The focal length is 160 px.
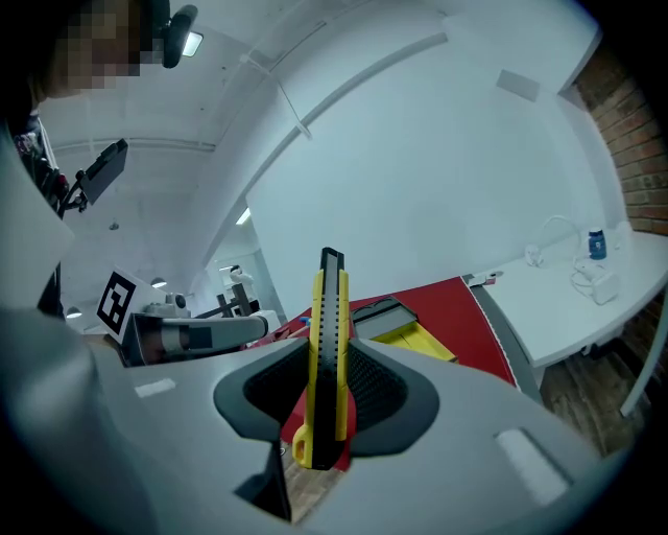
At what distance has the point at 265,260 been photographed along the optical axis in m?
1.616

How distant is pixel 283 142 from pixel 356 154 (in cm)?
72.4

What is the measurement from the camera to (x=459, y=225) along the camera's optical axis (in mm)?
664

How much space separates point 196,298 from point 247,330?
678.4 centimetres

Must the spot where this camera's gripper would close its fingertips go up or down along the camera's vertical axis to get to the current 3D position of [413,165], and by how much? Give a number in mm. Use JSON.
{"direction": "up", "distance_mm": 594}

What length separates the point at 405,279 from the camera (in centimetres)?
87.8

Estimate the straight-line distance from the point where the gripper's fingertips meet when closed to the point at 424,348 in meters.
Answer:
0.407

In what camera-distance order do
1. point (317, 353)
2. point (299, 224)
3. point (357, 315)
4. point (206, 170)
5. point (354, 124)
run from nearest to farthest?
point (317, 353)
point (357, 315)
point (354, 124)
point (299, 224)
point (206, 170)

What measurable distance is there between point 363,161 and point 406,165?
0.263 m

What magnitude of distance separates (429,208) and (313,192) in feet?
2.603

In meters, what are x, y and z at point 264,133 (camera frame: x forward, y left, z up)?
(1.209, 0.684, 1.303)

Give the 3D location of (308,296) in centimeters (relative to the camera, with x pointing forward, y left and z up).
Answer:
(135.6, 22.5, -27.0)

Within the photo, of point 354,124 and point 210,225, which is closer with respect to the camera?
point 354,124

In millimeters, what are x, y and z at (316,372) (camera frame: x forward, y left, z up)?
(99, 12, -76)

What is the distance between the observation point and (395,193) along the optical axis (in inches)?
31.92

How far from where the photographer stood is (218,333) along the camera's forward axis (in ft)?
0.381

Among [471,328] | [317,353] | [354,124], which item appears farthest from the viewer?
[354,124]

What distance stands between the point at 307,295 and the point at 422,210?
1.086m

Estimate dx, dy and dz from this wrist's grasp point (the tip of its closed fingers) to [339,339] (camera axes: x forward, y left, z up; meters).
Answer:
(0.001, -0.011, 0.000)

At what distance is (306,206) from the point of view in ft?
3.838

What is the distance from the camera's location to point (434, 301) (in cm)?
59.4

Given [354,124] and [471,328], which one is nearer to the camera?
[471,328]

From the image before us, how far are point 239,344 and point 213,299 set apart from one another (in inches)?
218.59

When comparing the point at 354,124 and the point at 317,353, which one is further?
the point at 354,124

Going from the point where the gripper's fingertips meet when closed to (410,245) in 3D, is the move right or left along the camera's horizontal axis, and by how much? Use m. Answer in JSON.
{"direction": "right", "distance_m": 0.435}

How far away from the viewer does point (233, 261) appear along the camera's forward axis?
15.129ft

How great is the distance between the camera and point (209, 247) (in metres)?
2.573
